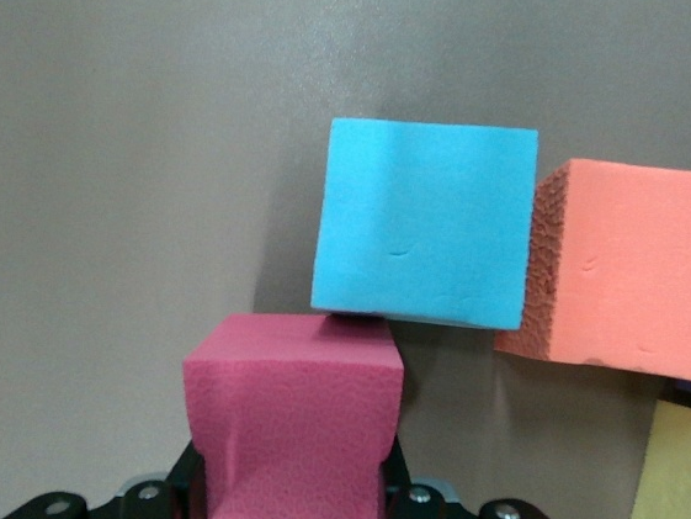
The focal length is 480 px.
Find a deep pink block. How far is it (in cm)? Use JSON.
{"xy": [293, 395], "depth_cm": 12.5}
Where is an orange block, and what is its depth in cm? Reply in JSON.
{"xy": [622, 286], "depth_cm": 13.3}
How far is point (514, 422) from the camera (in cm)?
19.0
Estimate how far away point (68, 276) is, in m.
0.21
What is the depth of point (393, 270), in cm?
13.9
